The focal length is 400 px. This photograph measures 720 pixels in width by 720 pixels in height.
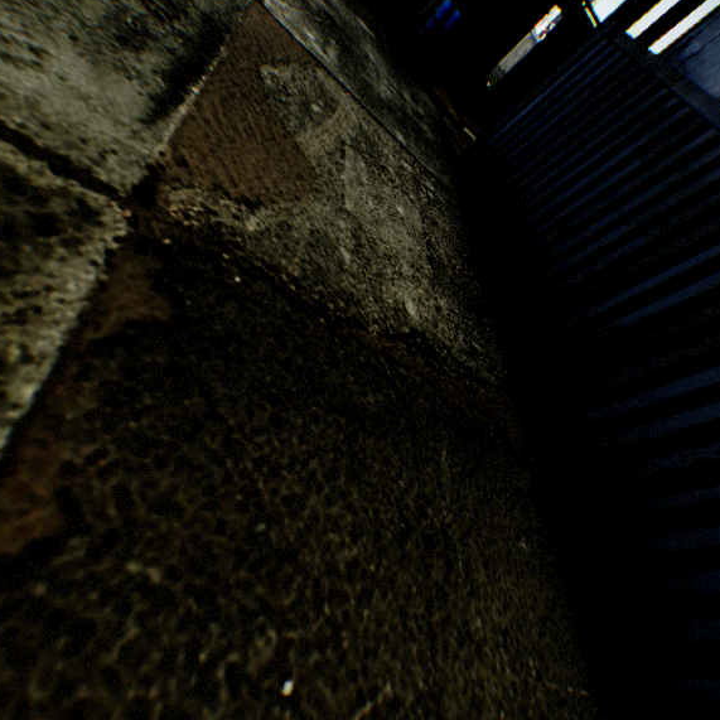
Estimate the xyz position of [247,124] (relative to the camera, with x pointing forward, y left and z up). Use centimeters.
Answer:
(340, 97, 202)

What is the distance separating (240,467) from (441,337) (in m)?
2.69

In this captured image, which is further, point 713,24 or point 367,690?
point 713,24

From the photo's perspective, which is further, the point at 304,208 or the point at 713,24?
the point at 713,24

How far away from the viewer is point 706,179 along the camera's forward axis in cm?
438

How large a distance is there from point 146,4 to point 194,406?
347 centimetres

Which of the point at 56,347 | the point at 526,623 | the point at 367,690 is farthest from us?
the point at 526,623

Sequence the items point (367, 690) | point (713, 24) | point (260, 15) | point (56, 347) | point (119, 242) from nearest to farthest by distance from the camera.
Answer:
point (56, 347) → point (367, 690) → point (119, 242) → point (260, 15) → point (713, 24)

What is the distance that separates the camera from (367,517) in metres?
2.36

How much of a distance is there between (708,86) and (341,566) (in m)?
30.6

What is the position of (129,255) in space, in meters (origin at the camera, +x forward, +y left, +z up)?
(2.04, 1.20, 0.54)

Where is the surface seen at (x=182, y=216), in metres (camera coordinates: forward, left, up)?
(2.41, 1.09, 0.88)

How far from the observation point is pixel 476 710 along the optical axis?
228 centimetres

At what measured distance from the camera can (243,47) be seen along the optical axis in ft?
13.2

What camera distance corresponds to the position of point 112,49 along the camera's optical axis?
104 inches

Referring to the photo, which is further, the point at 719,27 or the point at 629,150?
the point at 719,27

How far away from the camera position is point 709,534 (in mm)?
3187

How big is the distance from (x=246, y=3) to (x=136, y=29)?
2.36 metres

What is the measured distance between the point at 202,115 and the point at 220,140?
23 cm

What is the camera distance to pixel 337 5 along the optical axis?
24.5ft

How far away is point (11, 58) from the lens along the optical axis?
2.07 m

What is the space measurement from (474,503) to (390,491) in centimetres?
95

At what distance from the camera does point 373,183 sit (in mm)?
4733
